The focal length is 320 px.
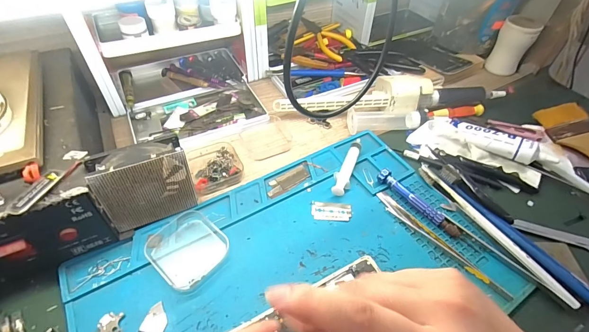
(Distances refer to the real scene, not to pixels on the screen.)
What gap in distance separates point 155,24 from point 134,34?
42mm

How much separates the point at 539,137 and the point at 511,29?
19.2 cm

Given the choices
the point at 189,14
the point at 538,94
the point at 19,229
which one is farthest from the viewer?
the point at 538,94

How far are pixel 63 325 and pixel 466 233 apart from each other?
381mm

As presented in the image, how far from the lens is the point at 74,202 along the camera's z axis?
25.5 centimetres

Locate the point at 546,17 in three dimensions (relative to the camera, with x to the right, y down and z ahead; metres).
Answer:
(0.409, -0.241, 0.515)

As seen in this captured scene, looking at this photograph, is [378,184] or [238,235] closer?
[238,235]

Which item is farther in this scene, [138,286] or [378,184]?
[378,184]

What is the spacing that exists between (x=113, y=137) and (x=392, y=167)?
35.9 cm

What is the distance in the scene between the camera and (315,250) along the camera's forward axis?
0.32 meters

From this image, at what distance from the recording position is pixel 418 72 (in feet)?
1.66

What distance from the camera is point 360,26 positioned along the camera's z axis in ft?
1.82

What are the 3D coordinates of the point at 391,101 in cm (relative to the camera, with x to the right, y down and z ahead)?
(13.4, -8.9, 43.7)

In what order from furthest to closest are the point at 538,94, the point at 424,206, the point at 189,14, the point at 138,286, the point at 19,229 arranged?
the point at 538,94 → the point at 189,14 → the point at 424,206 → the point at 138,286 → the point at 19,229

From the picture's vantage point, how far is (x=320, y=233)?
1.076 ft

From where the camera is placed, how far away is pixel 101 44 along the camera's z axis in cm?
37.9

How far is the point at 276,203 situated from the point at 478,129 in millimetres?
286

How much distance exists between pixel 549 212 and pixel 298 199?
284 mm

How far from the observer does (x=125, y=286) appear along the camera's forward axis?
0.29 m

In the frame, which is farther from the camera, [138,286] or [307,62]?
[307,62]

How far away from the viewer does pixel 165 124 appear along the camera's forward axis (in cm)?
43.3

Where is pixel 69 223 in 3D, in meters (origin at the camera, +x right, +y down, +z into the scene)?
(-0.188, 0.048, 0.265)

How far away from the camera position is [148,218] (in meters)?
0.32
